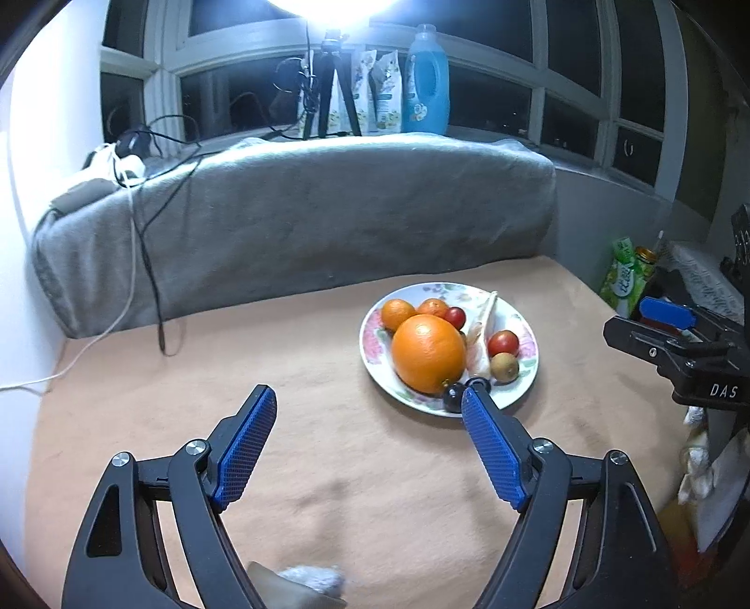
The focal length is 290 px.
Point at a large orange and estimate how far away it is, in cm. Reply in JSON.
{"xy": [428, 352], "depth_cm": 22.1}
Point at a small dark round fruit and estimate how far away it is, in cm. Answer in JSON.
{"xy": [454, 392], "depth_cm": 20.9}
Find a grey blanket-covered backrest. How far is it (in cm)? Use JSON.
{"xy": [266, 220], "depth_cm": 30.4}
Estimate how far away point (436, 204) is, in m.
0.35
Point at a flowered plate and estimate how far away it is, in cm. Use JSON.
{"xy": [373, 337], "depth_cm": 28.6}
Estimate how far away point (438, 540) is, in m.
0.15
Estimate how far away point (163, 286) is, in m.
0.31
